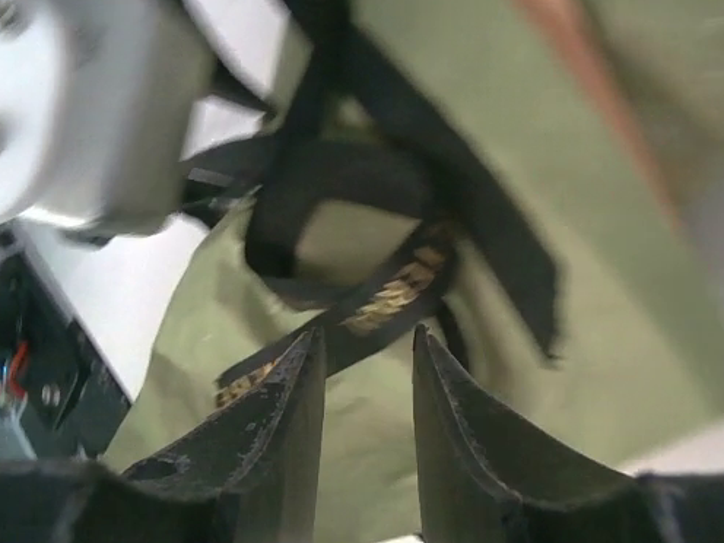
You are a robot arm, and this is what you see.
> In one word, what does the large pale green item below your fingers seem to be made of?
Fabric
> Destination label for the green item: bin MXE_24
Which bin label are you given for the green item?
The green item should go to bin MXE_24.
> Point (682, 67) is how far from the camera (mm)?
202 mm
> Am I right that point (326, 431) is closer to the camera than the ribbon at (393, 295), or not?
No
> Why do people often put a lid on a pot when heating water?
A lid keeps the heat in so the water boils faster.
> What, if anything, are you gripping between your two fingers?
Nothing, the fingers are apart
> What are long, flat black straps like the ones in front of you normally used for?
Fastening or carrying things
